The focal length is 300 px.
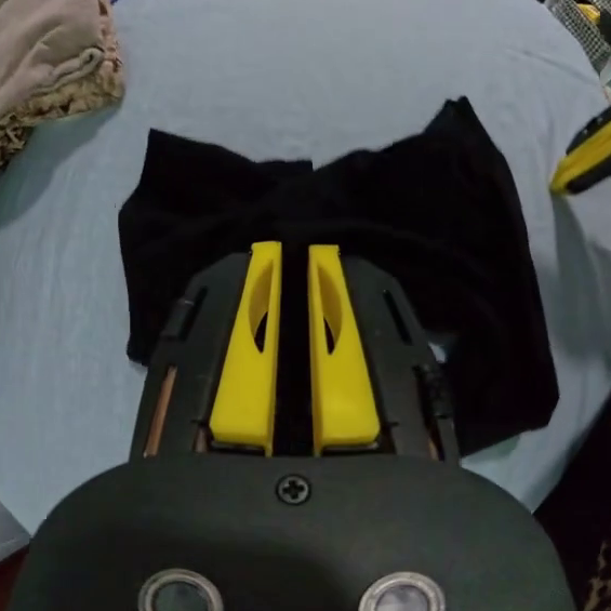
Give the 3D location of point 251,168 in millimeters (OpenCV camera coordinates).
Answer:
(-48, -122, 251)

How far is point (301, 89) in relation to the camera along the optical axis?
0.288 meters

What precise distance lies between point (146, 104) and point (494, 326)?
453 mm

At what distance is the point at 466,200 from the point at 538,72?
329 millimetres

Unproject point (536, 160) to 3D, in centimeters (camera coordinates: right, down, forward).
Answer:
(29.6, -16.7, 28.9)

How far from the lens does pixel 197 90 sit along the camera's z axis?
0.937 ft

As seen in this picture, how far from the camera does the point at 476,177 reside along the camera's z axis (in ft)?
0.865

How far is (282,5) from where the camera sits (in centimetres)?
29.8

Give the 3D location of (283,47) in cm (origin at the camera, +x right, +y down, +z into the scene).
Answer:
(-2.5, -32.2, 29.2)

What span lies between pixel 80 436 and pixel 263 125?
388mm

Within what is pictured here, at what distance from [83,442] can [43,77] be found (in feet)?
1.298

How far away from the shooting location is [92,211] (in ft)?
0.896

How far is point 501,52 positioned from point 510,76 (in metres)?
0.055

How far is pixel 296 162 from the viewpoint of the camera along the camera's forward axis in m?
0.274

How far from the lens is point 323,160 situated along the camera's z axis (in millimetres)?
281

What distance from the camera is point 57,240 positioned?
27.0 centimetres

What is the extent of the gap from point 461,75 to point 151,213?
41.6 centimetres

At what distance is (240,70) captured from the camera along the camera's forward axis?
0.946 feet
